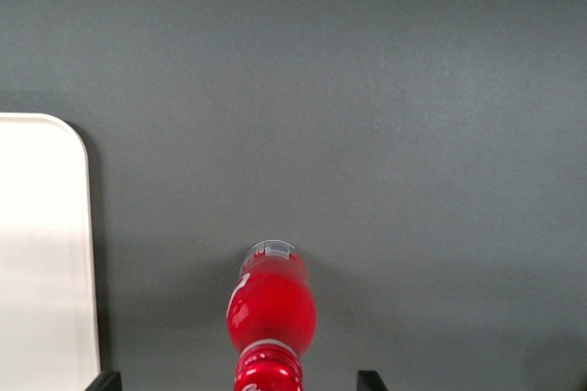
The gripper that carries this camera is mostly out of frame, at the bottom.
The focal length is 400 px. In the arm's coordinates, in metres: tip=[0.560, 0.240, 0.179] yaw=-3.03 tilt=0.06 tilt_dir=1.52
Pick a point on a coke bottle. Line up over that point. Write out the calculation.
Coke bottle: at (270, 323)
Going straight down, the gripper lands at: (243, 324)
Error right in the picture ≈ 0.014 m
Error up in the picture ≈ 0.001 m
Picture right, in the arm's axes = (cos(yaw), sin(yaw)) = (cos(-3.03), sin(-3.03)) = (-0.994, -0.111)
Picture up, in the arm's axes = (-sin(yaw), cos(yaw)) = (0.111, -0.994)
Move = error right · picture right + error up · picture up = 0.014 · (-0.994, -0.111) + 0.001 · (0.111, -0.994) = (-0.014, -0.003) m
Goal = tip + move = (0.560, 0.240) + (-0.014, -0.003) = (0.546, 0.237) m
Length of the move = √((-0.014)² + (-0.003)²) = 0.014 m
Lined up before the move (within 0.02 m)? 0.014 < 0.02, so yes
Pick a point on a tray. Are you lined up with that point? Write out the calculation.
Tray: at (2, 262)
Going straight down, the gripper lands at: (243, 324)
Error right in the picture ≈ -0.207 m
Error up in the picture ≈ 0.007 m
Picture right, in the arm's axes = (cos(yaw), sin(yaw)) = (cos(-3.03), sin(-3.03)) = (-0.994, -0.111)
Picture up, in the arm's axes = (-sin(yaw), cos(yaw)) = (0.111, -0.994)
Move = error right · picture right + error up · picture up = -0.207 · (-0.994, -0.111) + 0.007 · (0.111, -0.994) = (0.207, 0.016) m
Goal = tip + move = (0.560, 0.240) + (0.207, 0.016) = (0.767, 0.256) m
Length of the move = √(0.207² + 0.016²) = 0.208 m
Lined up (within 0.02 m)? 0.208 ≥ 0.02, so no
